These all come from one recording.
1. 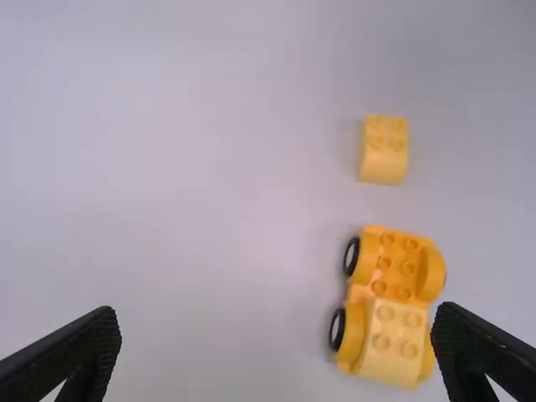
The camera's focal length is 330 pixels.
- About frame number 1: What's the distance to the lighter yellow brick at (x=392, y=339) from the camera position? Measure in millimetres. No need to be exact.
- around 185 millimetres
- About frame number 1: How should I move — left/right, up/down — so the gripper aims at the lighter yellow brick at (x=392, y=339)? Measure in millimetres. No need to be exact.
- right 66 millimetres, down 78 millimetres
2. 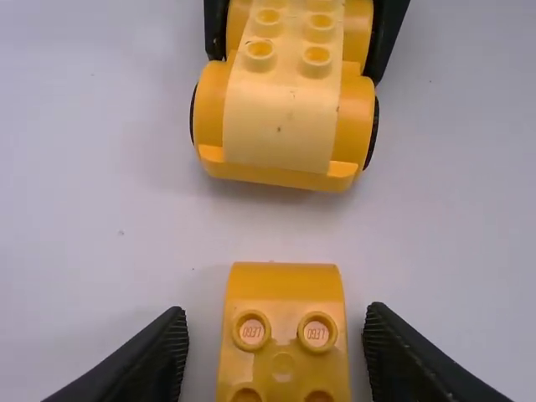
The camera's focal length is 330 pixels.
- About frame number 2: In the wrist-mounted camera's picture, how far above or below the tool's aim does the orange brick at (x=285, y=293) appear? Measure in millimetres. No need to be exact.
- up 15 millimetres
